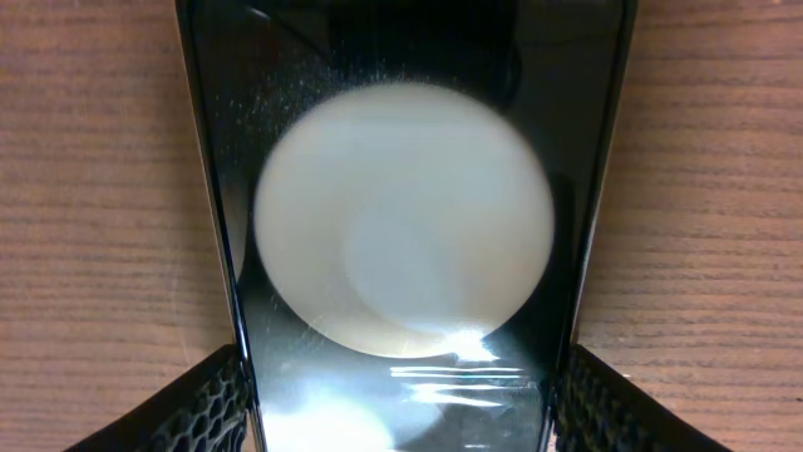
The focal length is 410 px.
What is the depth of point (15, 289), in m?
0.09
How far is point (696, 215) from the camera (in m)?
0.08
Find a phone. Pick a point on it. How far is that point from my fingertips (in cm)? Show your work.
Where the fingertips would meet: at (400, 371), depth ~ 9.5 cm
Phone: at (528, 54), depth ~ 6.8 cm
Ahead = object depth - fingertip depth = 6.8 - 9.5 = -2.7 cm
Right of the fingertips ~ 2.2 cm
Down from the fingertips ~ -6.2 cm
Distance = sqrt(ahead**2 + right**2 + down**2) = sqrt((-2.7)**2 + 2.2**2 + (-6.2)**2) = 7.1 cm
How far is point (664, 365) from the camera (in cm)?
9.5
